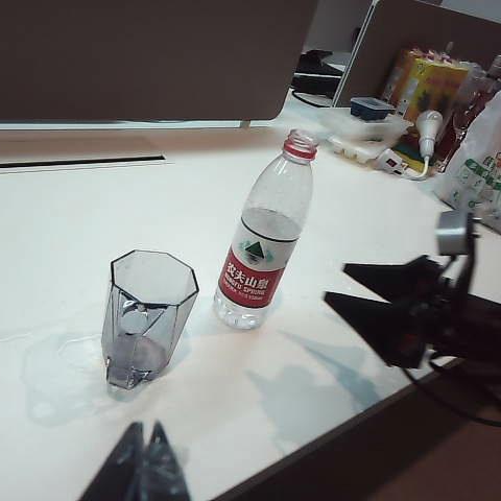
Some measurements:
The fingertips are 271 mm off the table.
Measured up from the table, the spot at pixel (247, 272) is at 81 mm.
